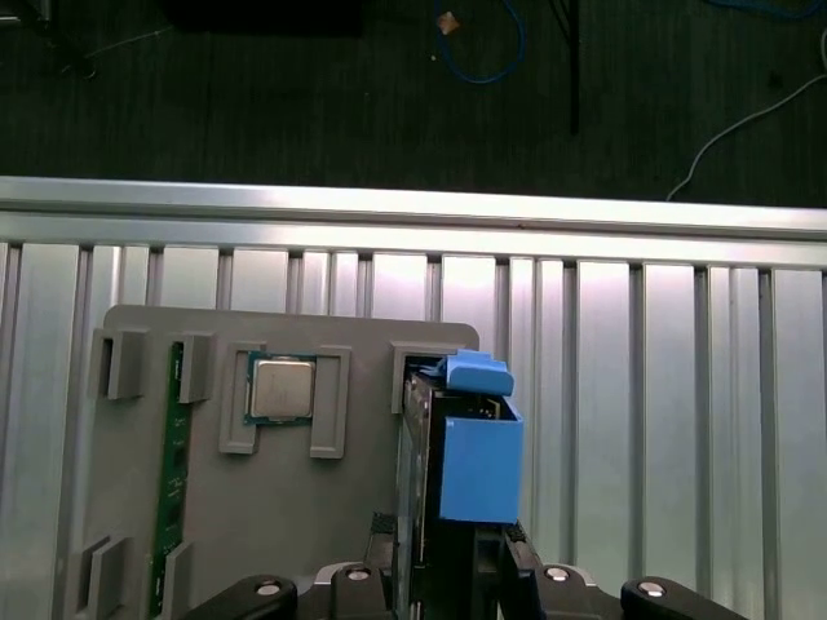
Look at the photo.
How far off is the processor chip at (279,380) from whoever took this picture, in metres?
0.266 m.
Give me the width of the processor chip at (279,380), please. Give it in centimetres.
3.2 cm.
